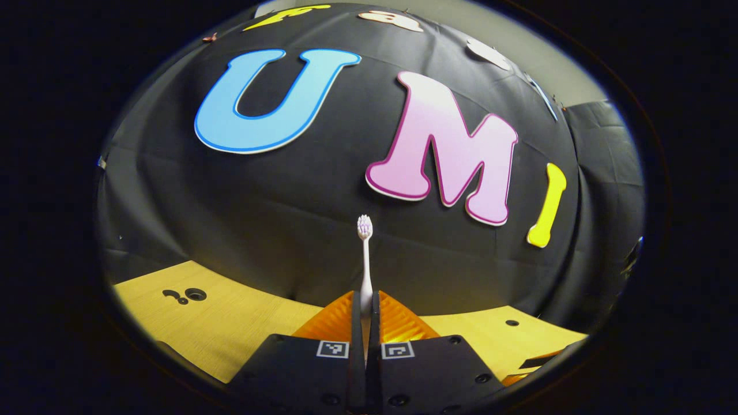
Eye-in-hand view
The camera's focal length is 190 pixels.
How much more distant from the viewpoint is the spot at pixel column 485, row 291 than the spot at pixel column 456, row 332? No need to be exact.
~3 inches
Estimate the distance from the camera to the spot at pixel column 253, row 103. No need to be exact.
~9 inches
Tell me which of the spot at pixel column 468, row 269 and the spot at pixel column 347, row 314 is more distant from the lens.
The spot at pixel column 468, row 269
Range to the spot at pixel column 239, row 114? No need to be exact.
~9 inches
